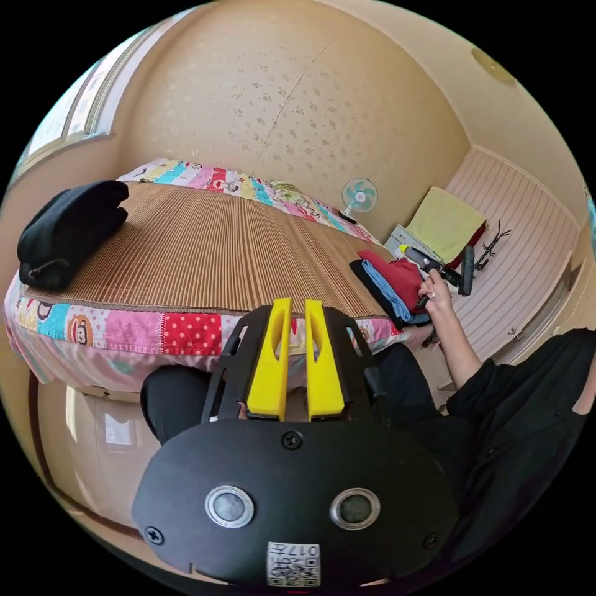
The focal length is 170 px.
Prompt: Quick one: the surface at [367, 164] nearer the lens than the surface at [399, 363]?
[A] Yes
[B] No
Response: B

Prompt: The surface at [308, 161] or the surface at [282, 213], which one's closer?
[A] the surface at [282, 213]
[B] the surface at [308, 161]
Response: A

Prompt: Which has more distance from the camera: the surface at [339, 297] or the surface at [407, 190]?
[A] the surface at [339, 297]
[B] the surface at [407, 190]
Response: B

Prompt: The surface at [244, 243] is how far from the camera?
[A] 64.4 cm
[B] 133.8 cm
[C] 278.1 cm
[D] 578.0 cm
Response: A

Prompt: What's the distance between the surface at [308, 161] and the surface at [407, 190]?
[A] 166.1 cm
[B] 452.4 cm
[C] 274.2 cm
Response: A

